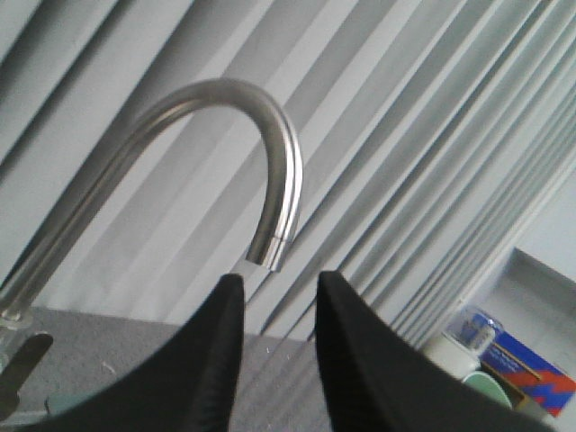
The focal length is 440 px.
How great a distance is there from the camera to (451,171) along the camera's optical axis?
3.874 ft

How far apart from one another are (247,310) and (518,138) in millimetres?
1022

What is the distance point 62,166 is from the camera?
49.7cm

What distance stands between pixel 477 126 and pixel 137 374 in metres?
1.215

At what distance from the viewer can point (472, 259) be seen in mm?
1761

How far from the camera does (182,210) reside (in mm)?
649

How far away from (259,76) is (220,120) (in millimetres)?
82

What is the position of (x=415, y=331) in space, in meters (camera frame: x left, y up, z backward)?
(-0.567, -0.532, -1.783)

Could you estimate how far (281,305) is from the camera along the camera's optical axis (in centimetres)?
99.5

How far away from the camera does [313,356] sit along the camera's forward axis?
110.7cm

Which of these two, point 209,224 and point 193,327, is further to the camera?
point 209,224

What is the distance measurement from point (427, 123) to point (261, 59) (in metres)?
0.519

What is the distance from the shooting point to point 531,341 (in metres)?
2.355

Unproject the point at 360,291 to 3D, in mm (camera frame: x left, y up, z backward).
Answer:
(-238, -253, -1216)

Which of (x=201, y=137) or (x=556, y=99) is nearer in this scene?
(x=201, y=137)

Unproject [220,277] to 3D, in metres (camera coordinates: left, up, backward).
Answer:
(0.095, -0.141, -0.793)

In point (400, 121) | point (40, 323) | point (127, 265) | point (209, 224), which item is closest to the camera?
point (40, 323)

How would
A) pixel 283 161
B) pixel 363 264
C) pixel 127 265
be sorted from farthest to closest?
pixel 363 264, pixel 127 265, pixel 283 161

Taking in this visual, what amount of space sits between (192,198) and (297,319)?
55.0cm

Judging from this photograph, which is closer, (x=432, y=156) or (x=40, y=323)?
(x=40, y=323)

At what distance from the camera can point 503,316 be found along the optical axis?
8.031ft

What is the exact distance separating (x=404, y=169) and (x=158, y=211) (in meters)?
0.610

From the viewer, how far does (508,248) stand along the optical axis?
82.88 inches
